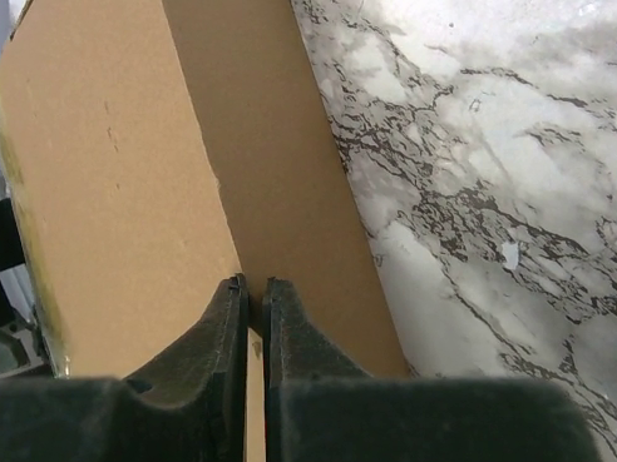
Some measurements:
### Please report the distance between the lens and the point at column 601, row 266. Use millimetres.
Approximately 134mm.

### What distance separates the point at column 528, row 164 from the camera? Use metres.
Approximately 0.141m.

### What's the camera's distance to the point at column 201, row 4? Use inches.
Approximately 6.1in.

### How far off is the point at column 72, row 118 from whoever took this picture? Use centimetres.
Approximately 20.9cm.

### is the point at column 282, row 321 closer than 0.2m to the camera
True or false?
True.

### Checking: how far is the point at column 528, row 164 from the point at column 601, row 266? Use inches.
Approximately 1.3in.

